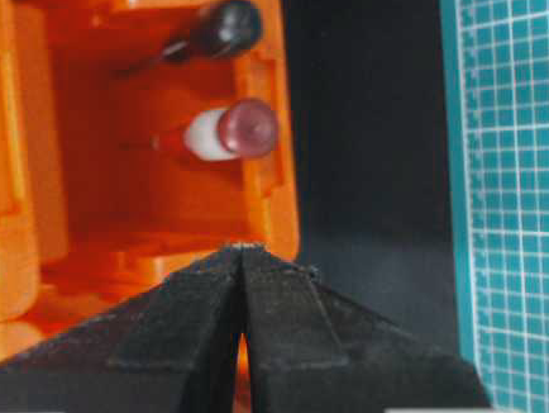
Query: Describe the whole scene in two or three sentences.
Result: An orange tray or holder fills the left side, with a dark-handled tool and a red and white handled tool in it. A plain dark surface lies to its right, and beyond that is a teal surface with a pale grid. The dark fingers of a gripper come in from the bottom edge.
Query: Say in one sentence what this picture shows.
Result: A dark gripper reaches in from the bottom edge over an orange holder with two handled tools in it, next to a teal gridded surface.
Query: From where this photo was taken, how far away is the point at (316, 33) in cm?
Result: 49.7 centimetres.
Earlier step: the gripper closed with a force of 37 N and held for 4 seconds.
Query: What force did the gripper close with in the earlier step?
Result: The gripper closed with a force of 37 N.
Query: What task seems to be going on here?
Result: Possibly picking up or placing a hand tool.
